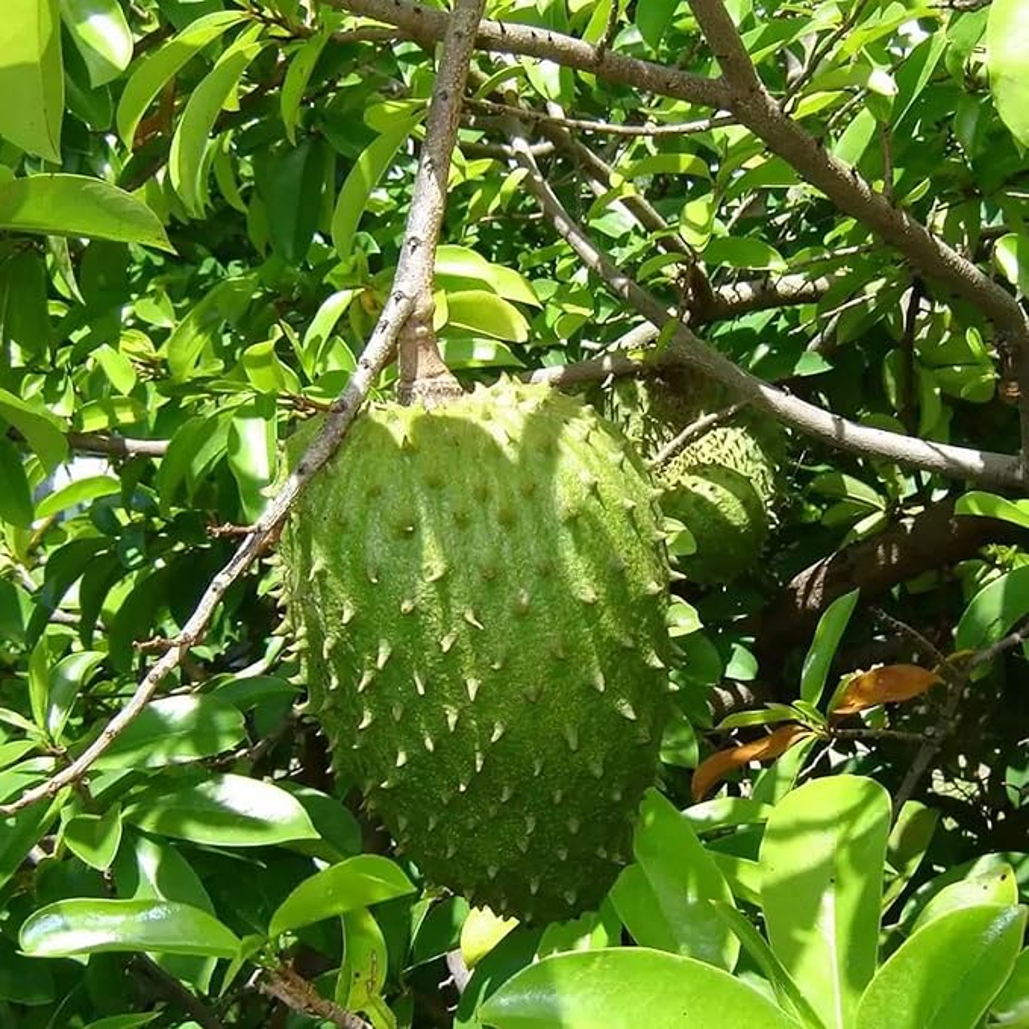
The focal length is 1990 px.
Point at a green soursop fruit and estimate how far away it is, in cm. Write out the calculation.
Location: (488, 638)
Opposite edges: (452, 402), (534, 916)
Size in pixels = √((534 − 452)² + (916 − 402)²) = 520 px
Real size ≈ 21.7 cm
Depth = focal length × real size ÷ size in pixels = 1990 × 21.7 ÷ 520 = 83.0 cm
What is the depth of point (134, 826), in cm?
89.9
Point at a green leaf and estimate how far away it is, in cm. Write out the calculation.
Location: (125, 929)
Opposite edges: (21, 926), (235, 935)
Size in pixels = √((235 − 21)² + (935 − 926)²) = 214 px
Real size ≈ 8.2 cm
Depth = focal length × real size ÷ size in pixels = 1990 × 8.2 ÷ 214 = 76.3 cm
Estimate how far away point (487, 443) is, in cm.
83.3
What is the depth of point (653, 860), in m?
0.80
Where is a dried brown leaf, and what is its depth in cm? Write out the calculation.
Location: (744, 756)
Opposite edges: (693, 782), (810, 729)
Size in pixels = √((810 − 693)² + (782 − 729)²) = 128 px
Real size ≈ 6.6 cm
Depth = focal length × real size ÷ size in pixels = 1990 × 6.6 ÷ 128 = 102.6 cm
